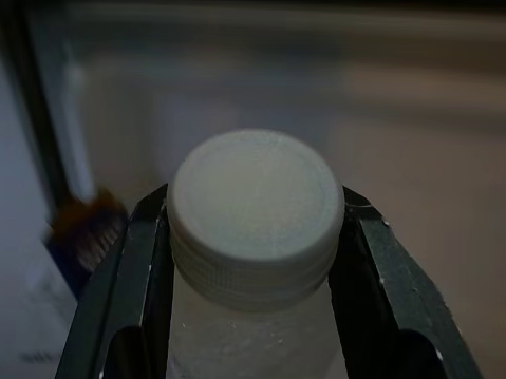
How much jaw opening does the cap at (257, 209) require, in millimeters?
I'd put it at 32 millimeters.

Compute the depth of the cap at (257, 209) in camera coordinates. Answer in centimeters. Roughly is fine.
Maybe 8 centimeters.

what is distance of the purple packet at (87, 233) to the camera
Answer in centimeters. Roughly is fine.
20 centimeters, roughly.

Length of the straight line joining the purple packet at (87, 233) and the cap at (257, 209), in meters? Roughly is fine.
It comes to 0.14 meters.

